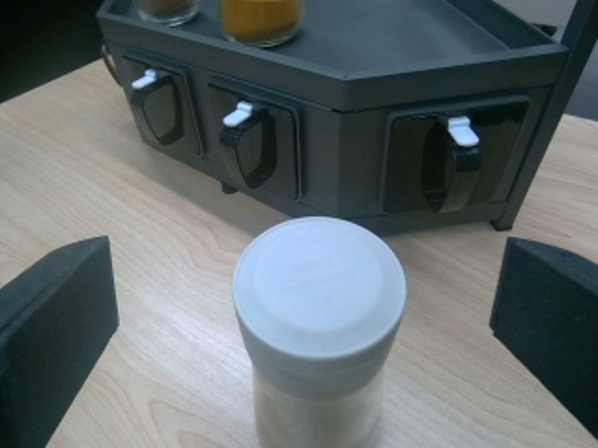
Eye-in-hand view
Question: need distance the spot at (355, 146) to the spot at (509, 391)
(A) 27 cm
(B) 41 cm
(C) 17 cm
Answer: C

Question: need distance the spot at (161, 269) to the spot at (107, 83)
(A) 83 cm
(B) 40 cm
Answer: B

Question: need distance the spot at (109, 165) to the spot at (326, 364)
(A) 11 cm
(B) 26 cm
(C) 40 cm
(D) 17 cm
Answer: C

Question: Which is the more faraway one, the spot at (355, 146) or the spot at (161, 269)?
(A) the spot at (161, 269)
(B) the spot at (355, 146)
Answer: A

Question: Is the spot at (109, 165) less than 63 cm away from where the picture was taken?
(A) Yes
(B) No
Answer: A

